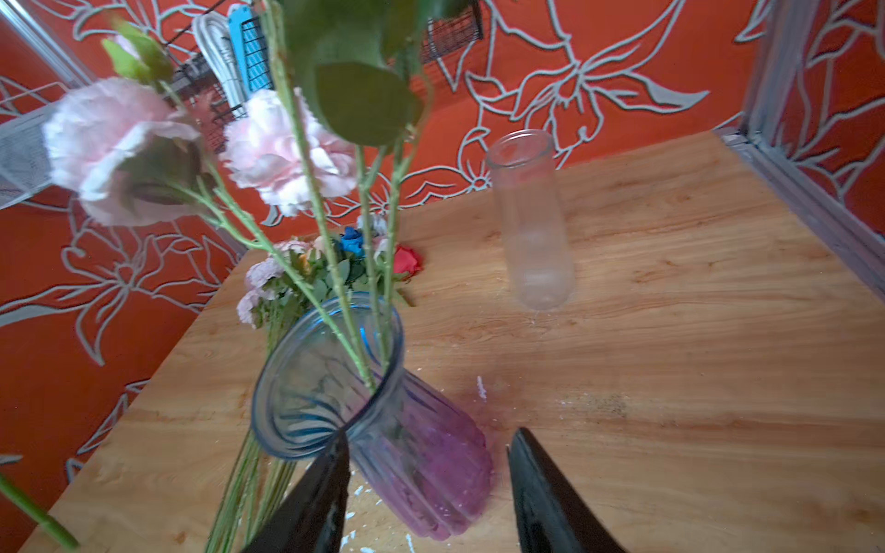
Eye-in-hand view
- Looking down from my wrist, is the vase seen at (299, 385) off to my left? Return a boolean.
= True
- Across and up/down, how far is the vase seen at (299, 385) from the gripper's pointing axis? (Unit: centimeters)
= left by 8.6, down by 7.1
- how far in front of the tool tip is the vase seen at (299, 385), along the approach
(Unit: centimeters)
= 9.0
